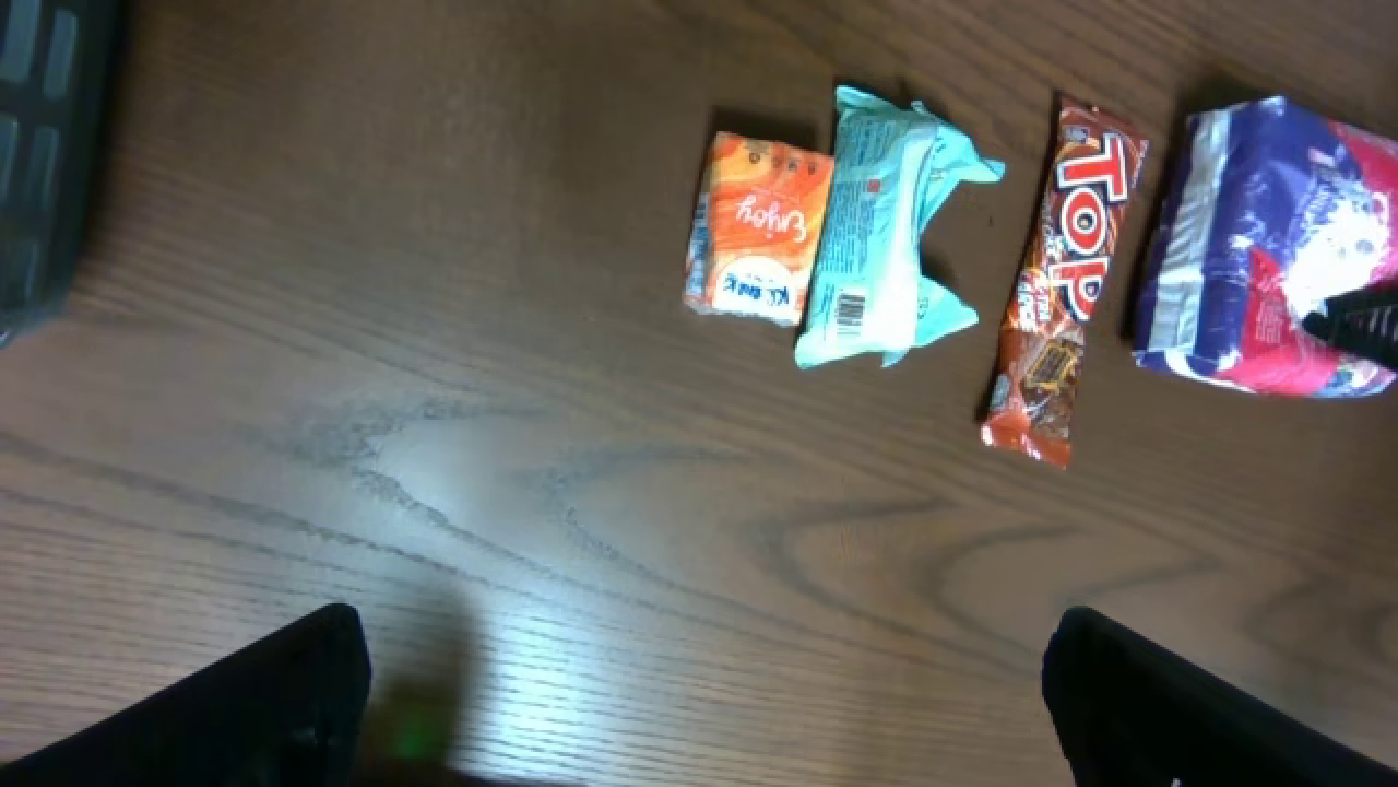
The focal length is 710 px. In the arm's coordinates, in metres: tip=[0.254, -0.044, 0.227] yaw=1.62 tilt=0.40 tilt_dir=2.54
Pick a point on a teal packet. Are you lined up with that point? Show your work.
Teal packet: pixel (879, 230)
Where the gripper would land: (571, 394)
Offset right in the picture ≈ 0.130 m
Offset up in the picture ≈ 0.075 m
Picture right, in the arm's axes = (cos(yaw), sin(yaw)) = (cos(1.62), sin(1.62)) = (-0.049, 0.999)
Picture up, in the arm's axes = (-sin(yaw), cos(yaw)) = (-0.999, -0.049)
Move = offset right × picture right + offset up × picture up = 0.130 × (-0.049, 0.999) + 0.075 × (-0.999, -0.049) = (-0.081, 0.126) m
Goal = tip + move = (0.254, -0.044) + (-0.081, 0.126) = (0.173, 0.082) m
Length of the move = √((-0.081)² + 0.126²) = 0.150 m
Lined up (within 0.02 m)? 0.150 ≥ 0.02, so no
